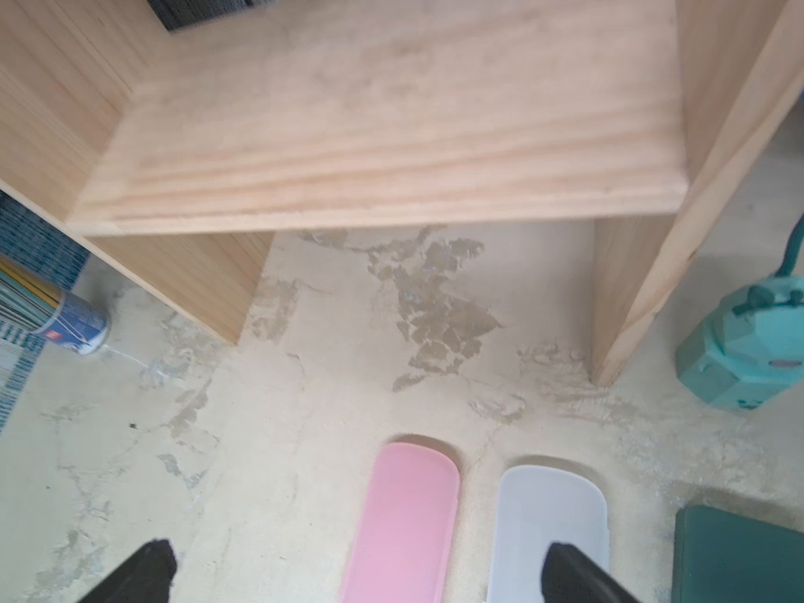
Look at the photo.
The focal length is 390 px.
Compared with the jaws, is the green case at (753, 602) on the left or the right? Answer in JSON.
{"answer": "right"}
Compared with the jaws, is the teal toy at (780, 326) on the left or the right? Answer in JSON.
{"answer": "right"}
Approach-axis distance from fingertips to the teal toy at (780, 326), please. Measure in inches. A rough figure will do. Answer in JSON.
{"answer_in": 6}
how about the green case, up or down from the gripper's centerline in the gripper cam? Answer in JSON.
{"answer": "down"}
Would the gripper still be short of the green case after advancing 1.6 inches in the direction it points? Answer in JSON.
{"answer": true}
